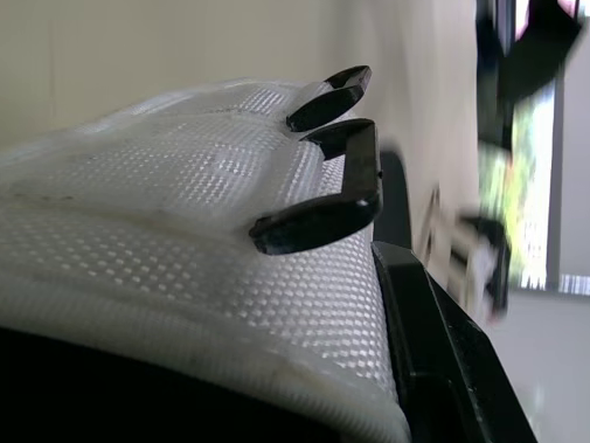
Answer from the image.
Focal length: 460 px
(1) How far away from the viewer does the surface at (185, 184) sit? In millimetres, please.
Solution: 71 millimetres
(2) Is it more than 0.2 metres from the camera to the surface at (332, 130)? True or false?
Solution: false
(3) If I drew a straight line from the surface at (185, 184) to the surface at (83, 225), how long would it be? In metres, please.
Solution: 0.015 metres
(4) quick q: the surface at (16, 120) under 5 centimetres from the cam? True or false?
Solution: false
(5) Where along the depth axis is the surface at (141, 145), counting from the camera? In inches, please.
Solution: 3.5 inches
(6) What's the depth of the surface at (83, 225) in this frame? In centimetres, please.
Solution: 6.4 centimetres
